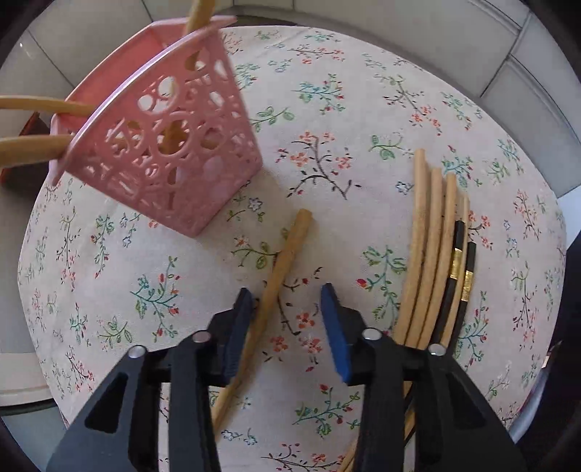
From this vantage point, how far off is point column 215, row 226 (centimetres)? Answer in JSON. -> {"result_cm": 14.5}
When you look at this picture and think about how far things are from the camera, which would you say is nearer, point column 345, row 395 or point column 362, row 61? Answer in JSON. -> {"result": "point column 345, row 395"}
Who's closer to the camera, point column 221, row 341 or point column 415, row 145? Answer in JSON. -> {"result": "point column 221, row 341"}
Can you see whether point column 424, row 81 or point column 392, row 240 is farther from the camera? Answer in JSON. -> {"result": "point column 424, row 81"}
How far would I have to move to get from point column 362, row 61 to point column 221, row 341 in a straight line (centimetres)? Answer in JSON. -> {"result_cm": 28.4}
Work out how far point column 415, row 145 is from point column 215, row 226. Report lengths in centimetres. Answer in JSON. -> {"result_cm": 16.9}
